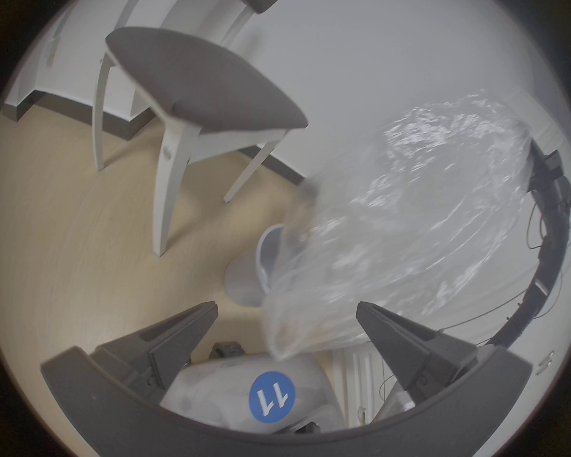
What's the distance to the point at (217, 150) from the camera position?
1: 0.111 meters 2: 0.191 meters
2
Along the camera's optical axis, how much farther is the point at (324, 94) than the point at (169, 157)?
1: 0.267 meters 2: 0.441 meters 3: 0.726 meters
2
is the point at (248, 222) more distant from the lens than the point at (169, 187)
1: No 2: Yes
2
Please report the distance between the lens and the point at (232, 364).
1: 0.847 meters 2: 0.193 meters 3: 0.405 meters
2
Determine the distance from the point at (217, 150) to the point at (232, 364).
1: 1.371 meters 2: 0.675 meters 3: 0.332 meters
3
